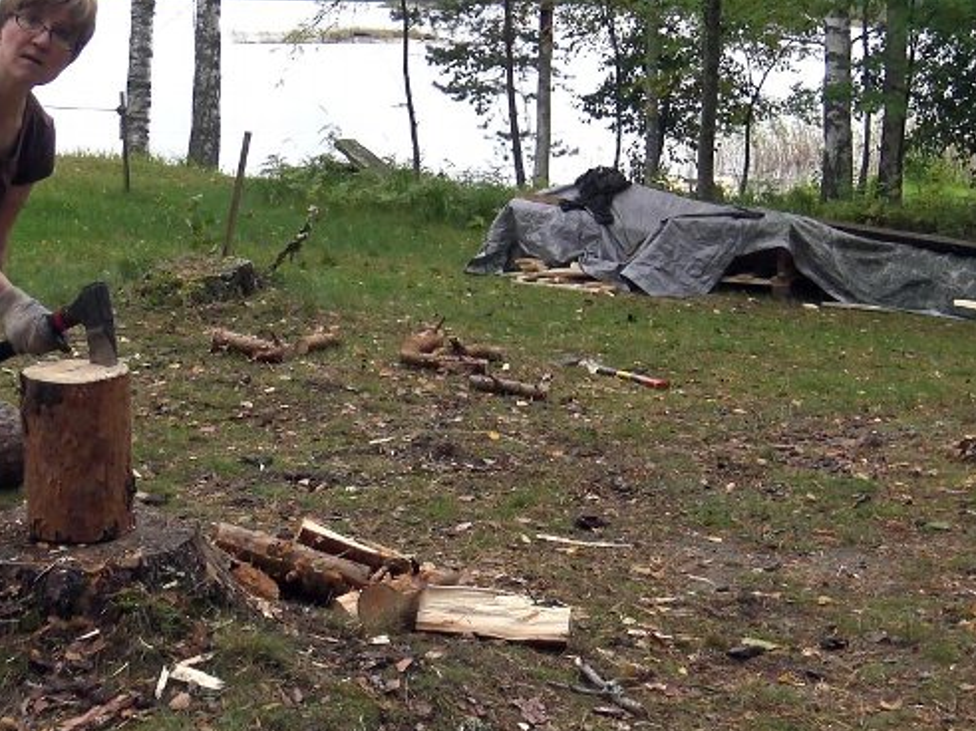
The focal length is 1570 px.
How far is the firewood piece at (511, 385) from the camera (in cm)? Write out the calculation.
Opposite edges: (467, 379), (547, 395)
True span ≈ 38.9 cm
Span in pixels = √((547 - 467)² + (395 - 379)²) = 82 px
Distance = focal length · true span / span in pixels = 1570 · 38.9 / 82 = 744.8 cm
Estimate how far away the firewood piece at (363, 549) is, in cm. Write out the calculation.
Opposite edges: (297, 529), (413, 571)
True span ≈ 35.1 cm
Span in pixels = √((413 - 297)² + (571 - 529)²) = 123 px
Distance = focal length · true span / span in pixels = 1570 · 35.1 / 123 = 448.0 cm
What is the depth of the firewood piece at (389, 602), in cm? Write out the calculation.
Opposite edges: (356, 606), (419, 606)
True span ≈ 15.9 cm
Span in pixels = 419 - 356 = 63 px
Distance = focal length · true span / span in pixels = 1570 · 15.9 / 63 = 396.2 cm
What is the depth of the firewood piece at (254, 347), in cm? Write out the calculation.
Opposite edges: (209, 337), (287, 357)
True span ≈ 40.4 cm
Span in pixels = √((287 - 209)² + (357 - 337)²) = 81 px
Distance = focal length · true span / span in pixels = 1570 · 40.4 / 81 = 783.1 cm
